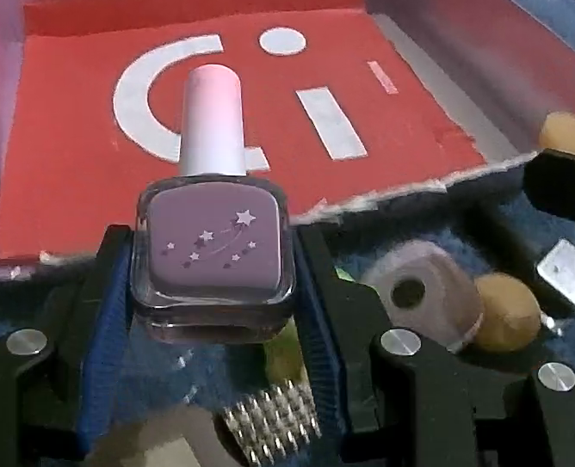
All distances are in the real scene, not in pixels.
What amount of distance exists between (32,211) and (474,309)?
7.70 inches

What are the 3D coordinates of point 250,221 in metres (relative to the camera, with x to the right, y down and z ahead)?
(-0.008, -0.003, 0.116)

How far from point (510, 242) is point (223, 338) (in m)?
0.169

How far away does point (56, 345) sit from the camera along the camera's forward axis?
3.05 inches

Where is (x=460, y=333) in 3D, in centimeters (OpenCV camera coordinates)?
(6.4, 3.9, 18.8)

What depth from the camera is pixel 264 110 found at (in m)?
0.305

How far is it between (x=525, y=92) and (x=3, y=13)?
337mm

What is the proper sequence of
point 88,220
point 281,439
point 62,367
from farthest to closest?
point 88,220
point 281,439
point 62,367

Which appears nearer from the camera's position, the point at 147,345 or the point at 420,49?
the point at 147,345

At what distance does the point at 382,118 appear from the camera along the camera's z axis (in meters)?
0.307

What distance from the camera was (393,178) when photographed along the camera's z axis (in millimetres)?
275

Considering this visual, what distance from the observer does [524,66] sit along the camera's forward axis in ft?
0.976

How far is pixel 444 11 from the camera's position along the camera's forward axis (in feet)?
1.170

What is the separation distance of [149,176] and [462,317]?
161 mm

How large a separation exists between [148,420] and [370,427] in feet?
0.377

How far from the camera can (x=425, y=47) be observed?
1.219ft

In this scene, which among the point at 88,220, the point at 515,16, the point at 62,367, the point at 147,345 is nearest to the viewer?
the point at 62,367

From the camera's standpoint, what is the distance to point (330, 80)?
1.081 ft

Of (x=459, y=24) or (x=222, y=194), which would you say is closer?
(x=222, y=194)

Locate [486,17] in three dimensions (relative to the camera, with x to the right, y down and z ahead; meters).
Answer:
(0.138, -0.136, 0.318)

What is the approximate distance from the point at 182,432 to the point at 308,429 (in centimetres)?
4.1

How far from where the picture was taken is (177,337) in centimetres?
11.7
